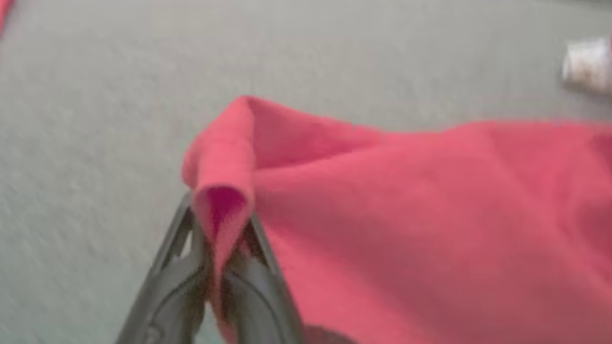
depth check: the surface at (310, 88) vs the surface at (486, 42), which is farther
the surface at (486, 42)

Can you measure the surface at (575, 133) to the surface at (326, 135) (cm)? Roughly is fine. Say it as you would aloud.
eight centimetres

what is distance of the surface at (425, 292) to the camera
Answer in cm. Roughly is fine. Say it as you would aloud.
twelve centimetres

Could you estimate how far the surface at (326, 135) is from the camera (cm)? Roughly is fine. Say it as you would aloud.
fourteen centimetres

Is the surface at (350, 62) further back in the scene than the surface at (139, 186)?
yes

What depth would a depth sensor at the camera report for the surface at (575, 133) (cm)? Roughly is fine. Say it as you would aloud.
fifteen centimetres

How far do you reckon the surface at (425, 292) is from the surface at (139, 186) (cm)? Roughly is fine. Say it as you would aloud.
eleven centimetres

I'd like to know the distance between the surface at (486, 42) and the surface at (350, 62). Answer in cm. Roughly is fine. Say it as you would aloud.
seven centimetres

